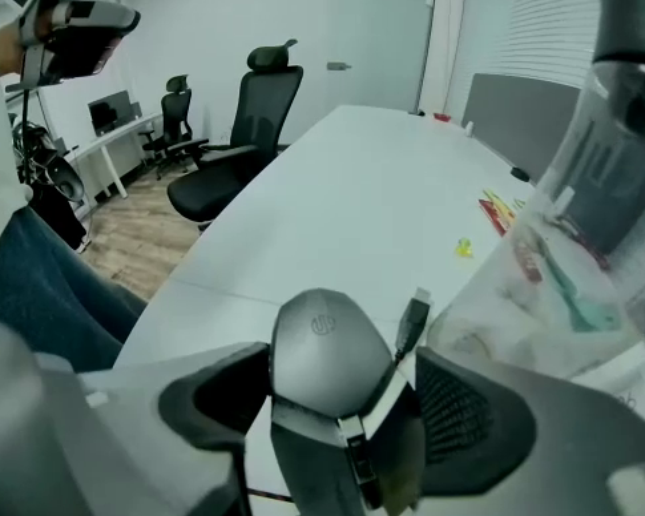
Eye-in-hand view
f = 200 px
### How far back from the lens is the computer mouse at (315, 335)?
It's roughly 0.079 m from the lens.

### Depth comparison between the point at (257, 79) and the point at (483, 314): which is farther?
I'd go with the point at (257, 79).

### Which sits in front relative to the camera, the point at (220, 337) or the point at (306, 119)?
The point at (220, 337) sits closer.

